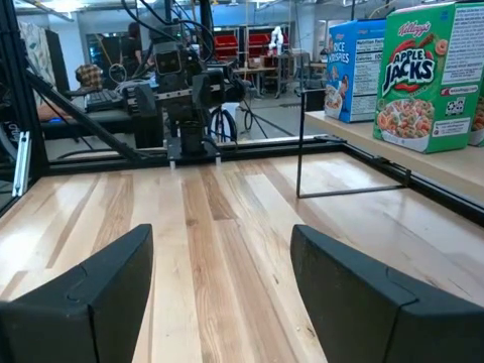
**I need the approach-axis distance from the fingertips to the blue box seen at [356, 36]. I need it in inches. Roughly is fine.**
approximately 13 inches

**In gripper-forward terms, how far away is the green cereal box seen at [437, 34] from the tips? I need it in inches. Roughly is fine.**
approximately 8 inches

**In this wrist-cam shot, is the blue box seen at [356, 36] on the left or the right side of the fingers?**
right

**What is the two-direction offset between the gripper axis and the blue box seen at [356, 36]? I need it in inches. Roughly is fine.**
right: 7 inches and up: 3 inches

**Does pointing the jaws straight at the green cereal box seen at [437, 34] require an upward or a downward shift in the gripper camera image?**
up

